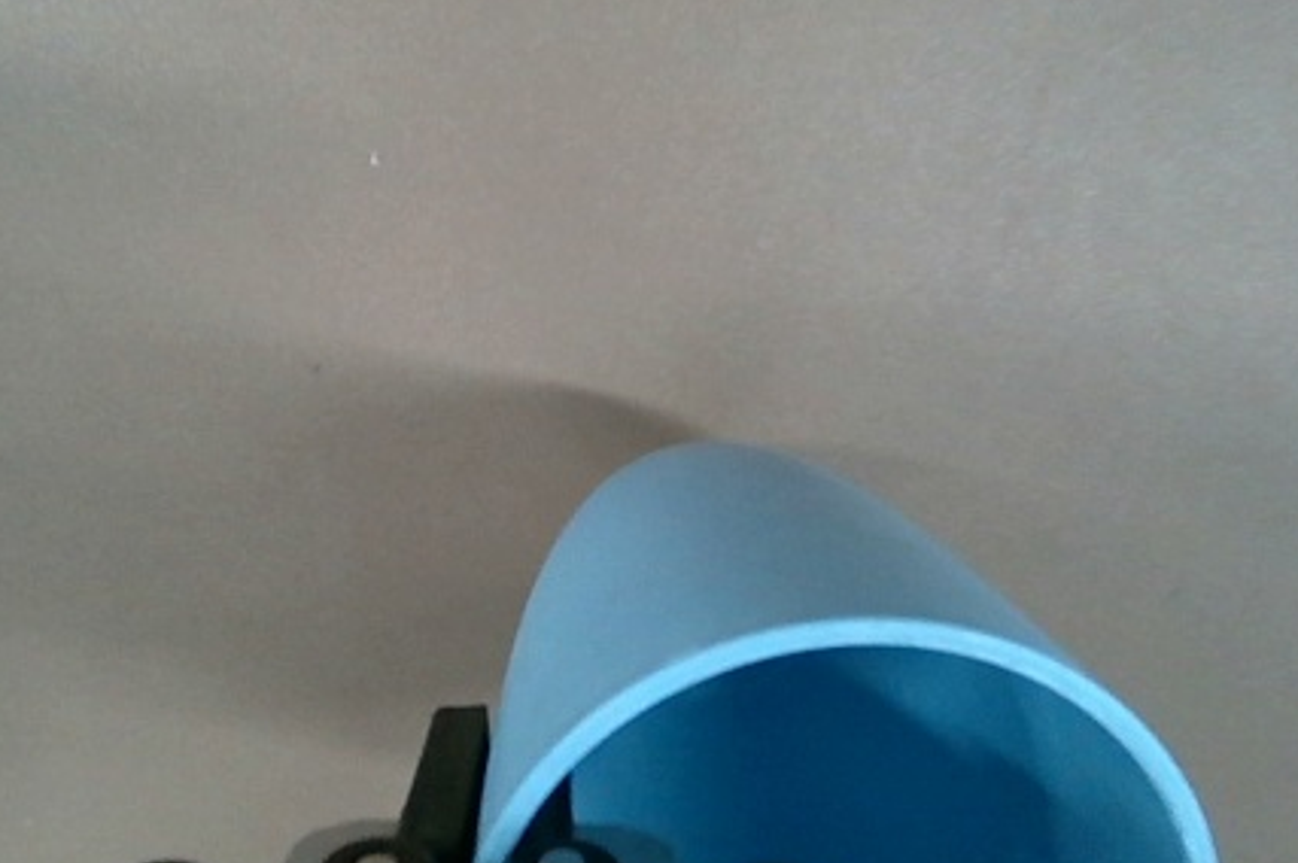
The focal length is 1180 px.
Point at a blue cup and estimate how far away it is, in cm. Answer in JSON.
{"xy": [965, 770], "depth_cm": 17.8}
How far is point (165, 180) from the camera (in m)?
0.221
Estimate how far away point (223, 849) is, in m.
0.247
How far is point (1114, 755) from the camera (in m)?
0.135
